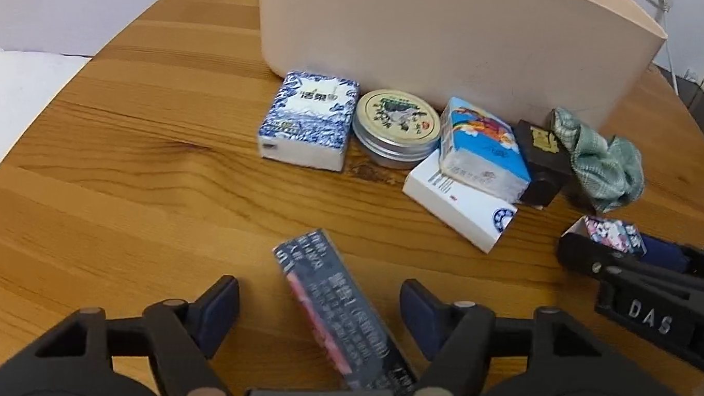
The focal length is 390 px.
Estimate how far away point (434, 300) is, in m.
0.120
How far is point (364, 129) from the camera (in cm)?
21.1
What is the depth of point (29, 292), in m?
0.149
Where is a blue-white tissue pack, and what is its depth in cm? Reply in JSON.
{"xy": [307, 119], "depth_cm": 20.8}
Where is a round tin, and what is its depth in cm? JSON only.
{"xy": [396, 127], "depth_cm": 21.4}
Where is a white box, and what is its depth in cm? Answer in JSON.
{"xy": [458, 203], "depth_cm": 19.0}
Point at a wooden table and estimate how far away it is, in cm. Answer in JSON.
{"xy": [113, 175], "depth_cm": 19.9}
